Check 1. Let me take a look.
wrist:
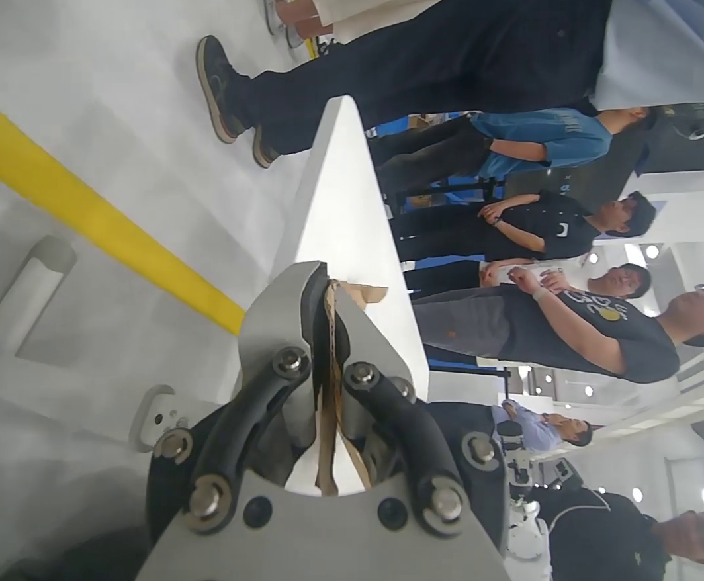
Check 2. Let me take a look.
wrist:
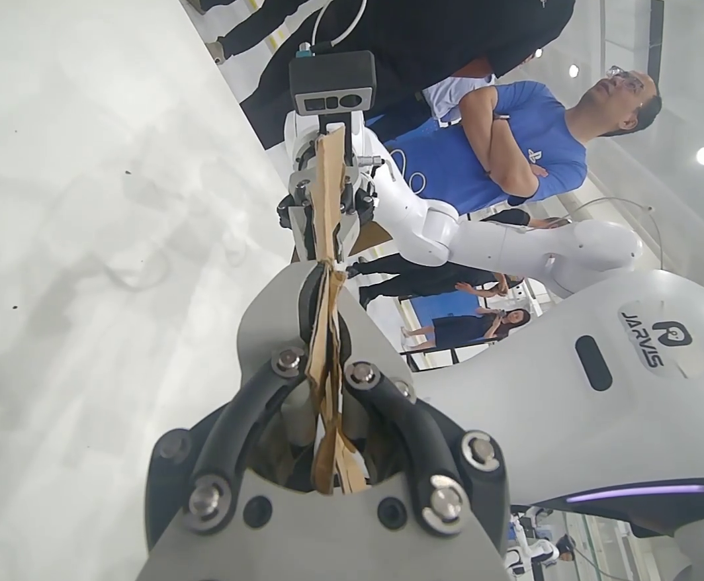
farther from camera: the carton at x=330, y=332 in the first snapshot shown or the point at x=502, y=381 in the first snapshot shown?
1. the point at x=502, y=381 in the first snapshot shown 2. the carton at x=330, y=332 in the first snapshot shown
1
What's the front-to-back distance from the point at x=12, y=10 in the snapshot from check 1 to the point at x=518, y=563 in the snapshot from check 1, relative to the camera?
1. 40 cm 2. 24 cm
2
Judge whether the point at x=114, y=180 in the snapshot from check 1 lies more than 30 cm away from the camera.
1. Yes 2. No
1
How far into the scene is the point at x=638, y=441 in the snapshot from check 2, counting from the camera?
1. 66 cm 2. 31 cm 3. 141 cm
2
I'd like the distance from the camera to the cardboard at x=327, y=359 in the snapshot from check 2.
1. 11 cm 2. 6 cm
1
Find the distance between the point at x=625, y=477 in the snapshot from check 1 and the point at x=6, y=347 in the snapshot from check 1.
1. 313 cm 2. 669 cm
2
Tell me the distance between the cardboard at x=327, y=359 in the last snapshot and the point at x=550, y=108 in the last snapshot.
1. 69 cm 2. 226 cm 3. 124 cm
3
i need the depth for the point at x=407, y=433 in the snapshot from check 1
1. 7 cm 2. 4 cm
1
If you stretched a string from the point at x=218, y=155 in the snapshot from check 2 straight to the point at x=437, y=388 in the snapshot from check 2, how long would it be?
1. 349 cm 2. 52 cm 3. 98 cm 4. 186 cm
2
